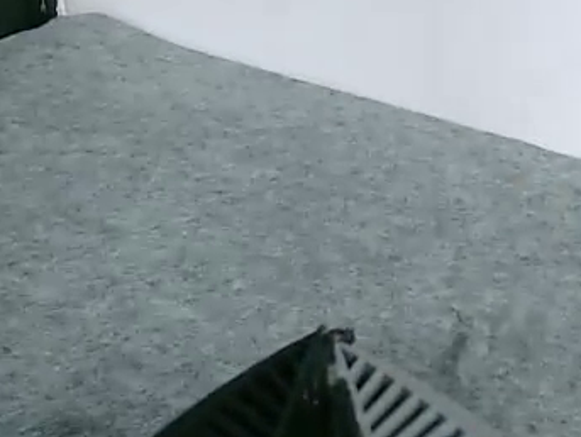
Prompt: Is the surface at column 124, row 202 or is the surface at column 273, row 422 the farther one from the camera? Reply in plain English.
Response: I'd go with the surface at column 124, row 202.

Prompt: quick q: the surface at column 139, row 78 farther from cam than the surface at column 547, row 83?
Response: yes

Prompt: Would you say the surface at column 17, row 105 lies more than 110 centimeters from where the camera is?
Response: no

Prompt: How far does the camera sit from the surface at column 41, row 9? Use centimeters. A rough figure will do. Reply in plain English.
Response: I'd estimate 63 centimeters.

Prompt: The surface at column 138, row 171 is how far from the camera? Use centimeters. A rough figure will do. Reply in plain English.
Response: It's 45 centimeters away.

